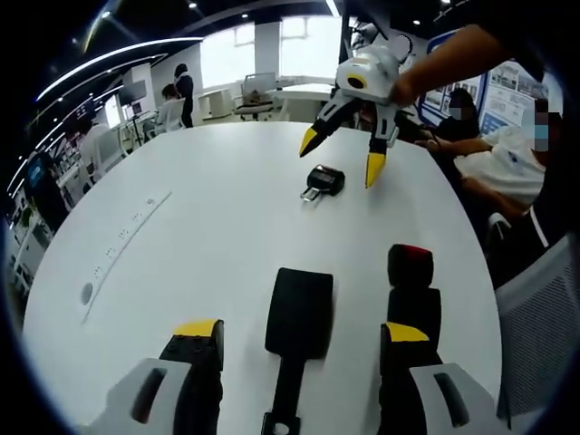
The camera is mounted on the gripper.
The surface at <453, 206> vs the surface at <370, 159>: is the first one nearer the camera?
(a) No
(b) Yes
a
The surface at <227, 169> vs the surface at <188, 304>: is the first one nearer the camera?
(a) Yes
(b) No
b
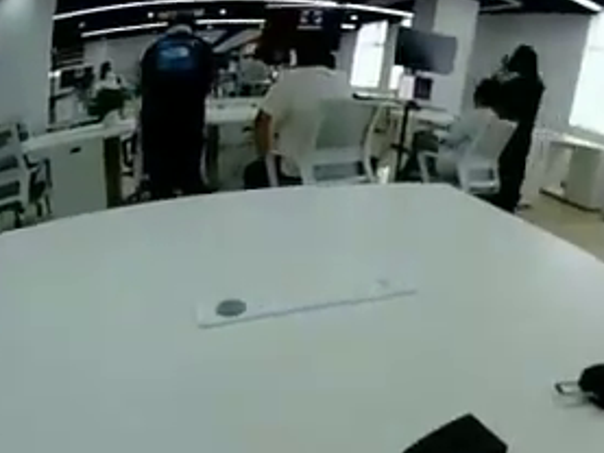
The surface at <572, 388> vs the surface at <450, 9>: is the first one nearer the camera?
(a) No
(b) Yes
b
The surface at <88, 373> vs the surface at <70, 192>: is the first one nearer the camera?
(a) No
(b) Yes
b
